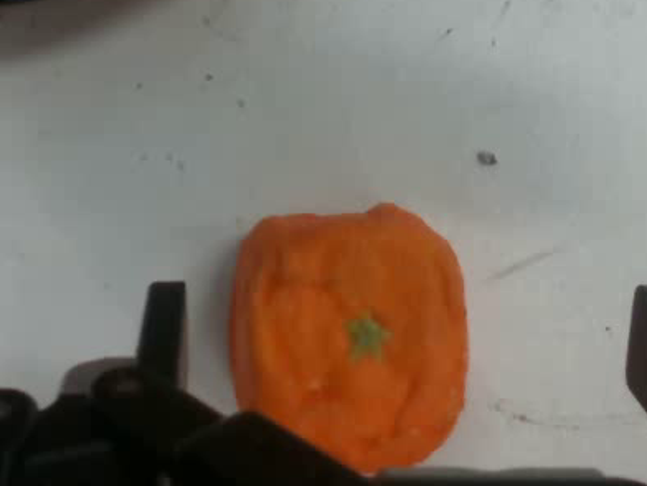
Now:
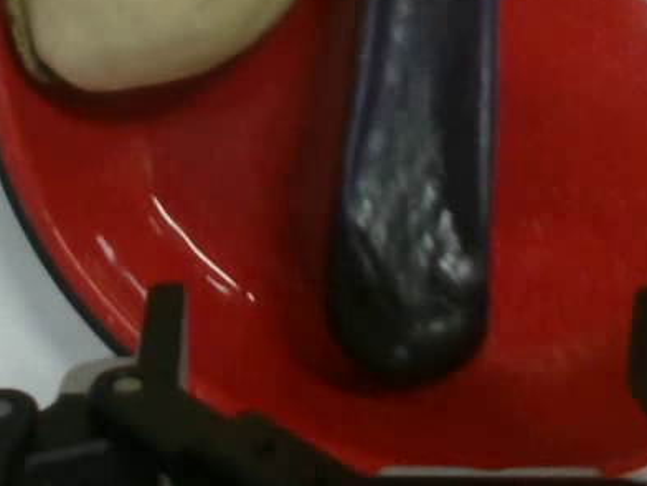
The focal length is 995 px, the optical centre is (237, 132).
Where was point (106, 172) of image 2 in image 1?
out of view
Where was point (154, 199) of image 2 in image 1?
out of view
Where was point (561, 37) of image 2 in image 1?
out of view
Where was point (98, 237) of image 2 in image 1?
out of view
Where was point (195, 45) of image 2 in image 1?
out of view
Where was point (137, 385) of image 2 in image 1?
on the gripper
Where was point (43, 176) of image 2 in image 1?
out of view
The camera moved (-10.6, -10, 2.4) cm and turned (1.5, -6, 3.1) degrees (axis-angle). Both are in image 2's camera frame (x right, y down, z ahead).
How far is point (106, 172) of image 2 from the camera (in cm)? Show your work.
In image 1: out of view, so can't triangulate
Depth ≈ 26.6 cm
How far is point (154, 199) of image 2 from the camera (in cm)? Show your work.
In image 1: out of view, so can't triangulate
Depth ≈ 27.0 cm
